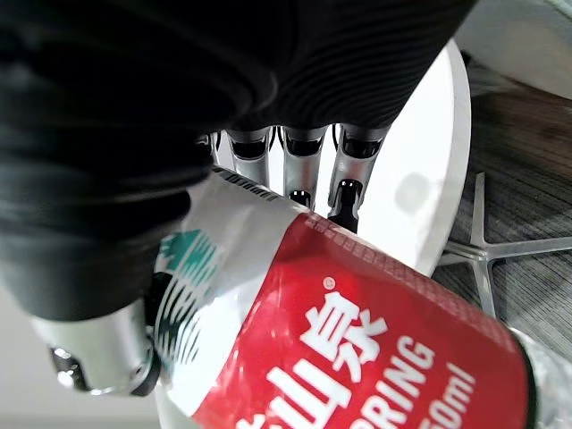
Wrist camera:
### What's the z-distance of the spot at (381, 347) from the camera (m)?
Roughly 0.065 m from the viewpoint.

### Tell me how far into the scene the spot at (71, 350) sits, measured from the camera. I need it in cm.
It's roughly 6.1 cm from the lens.

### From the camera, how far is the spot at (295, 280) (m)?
Around 0.073 m.

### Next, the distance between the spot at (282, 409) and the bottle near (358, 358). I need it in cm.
Around 2.1 cm.

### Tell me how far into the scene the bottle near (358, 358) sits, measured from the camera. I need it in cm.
6.4 cm or so.

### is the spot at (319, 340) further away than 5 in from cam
no

